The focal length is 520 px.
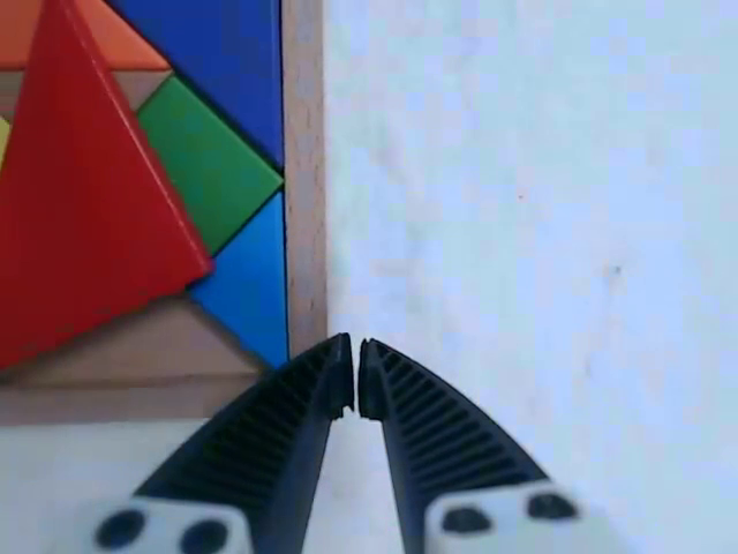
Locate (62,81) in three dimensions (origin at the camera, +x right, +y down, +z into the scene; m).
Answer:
(-0.071, -0.044, 0.118)

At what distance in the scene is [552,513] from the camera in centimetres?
7.4

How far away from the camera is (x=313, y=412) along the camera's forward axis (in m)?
0.104

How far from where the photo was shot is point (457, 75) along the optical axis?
0.132m

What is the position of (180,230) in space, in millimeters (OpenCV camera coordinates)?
(-46, -11, 122)

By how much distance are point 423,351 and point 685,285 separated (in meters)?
0.075

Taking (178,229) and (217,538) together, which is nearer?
(217,538)

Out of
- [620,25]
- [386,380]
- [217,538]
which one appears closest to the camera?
[217,538]

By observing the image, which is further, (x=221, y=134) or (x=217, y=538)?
(x=221, y=134)

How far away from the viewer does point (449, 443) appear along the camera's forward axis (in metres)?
0.091

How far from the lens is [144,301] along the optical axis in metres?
0.125

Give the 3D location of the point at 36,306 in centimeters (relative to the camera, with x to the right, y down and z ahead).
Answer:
(-8.2, 0.7, 12.5)

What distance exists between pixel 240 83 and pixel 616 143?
0.097 metres

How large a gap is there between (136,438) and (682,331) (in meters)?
0.153

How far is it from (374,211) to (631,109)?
0.072 metres

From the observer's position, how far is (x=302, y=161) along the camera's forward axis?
0.126m

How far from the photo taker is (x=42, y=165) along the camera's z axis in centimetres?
12.0

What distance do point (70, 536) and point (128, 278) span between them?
66mm

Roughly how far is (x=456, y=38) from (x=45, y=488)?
16.2cm

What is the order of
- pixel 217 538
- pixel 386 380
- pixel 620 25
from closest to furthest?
pixel 217 538
pixel 386 380
pixel 620 25

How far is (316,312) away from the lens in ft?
0.428

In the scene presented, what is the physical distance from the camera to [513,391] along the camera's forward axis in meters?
0.145

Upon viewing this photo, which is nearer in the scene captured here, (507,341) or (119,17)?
(119,17)
